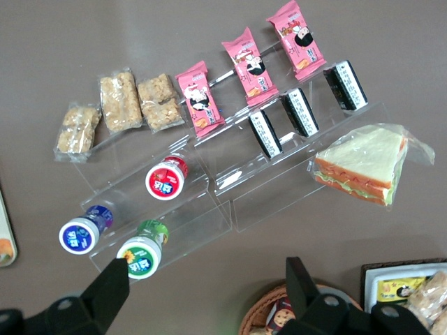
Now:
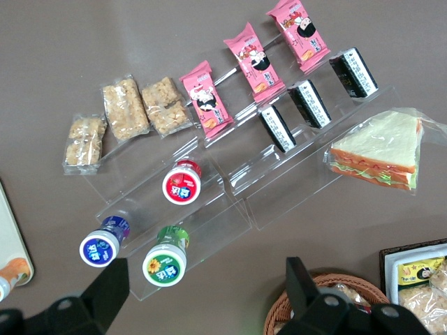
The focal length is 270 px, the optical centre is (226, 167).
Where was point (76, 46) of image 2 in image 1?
[78, 36]
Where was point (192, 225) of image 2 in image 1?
[174, 221]
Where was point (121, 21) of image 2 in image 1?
[124, 15]
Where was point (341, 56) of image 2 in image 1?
[334, 67]
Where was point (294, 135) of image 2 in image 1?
[282, 141]
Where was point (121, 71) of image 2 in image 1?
[120, 64]
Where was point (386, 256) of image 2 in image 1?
[367, 271]
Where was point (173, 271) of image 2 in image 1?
[146, 265]
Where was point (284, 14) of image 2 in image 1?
[283, 22]
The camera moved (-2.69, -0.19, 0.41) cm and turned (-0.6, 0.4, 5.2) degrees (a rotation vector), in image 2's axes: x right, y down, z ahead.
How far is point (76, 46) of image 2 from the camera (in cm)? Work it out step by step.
Match in image 1: (78, 36)
Lens distortion: small
Without the rotation = (78, 36) rotated by (0.6, -0.4, -5.2) degrees = (63, 46)
Parallax in x = 63 - 76 = -13 px
Pixels from centre = 63 - 226 = -163 px
Depth = (focal length × move right - pixels from centre × move ahead) / parallax = (270 × (-2.69) - (-163) × 0.41) / (-13) = (-726.3 - (-66.83)) / (-13) = -659.47 / (-13) = 50.7 cm
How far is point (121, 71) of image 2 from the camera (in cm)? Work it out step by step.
Match in image 1: (120, 64)
Lens distortion: small
Without the rotation = (120, 64) rotated by (0.6, -0.4, -5.2) degrees = (108, 71)
Parallax in x = 108 - 121 = -13 px
Pixels from centre = 108 - 226 = -118 px
Depth = (focal length × move right - pixels from centre × move ahead) / parallax = (270 × (-2.69) - (-118) × 0.41) / (-13) = (-726.3 - (-48.38)) / (-13) = -677.92 / (-13) = 52.1 cm
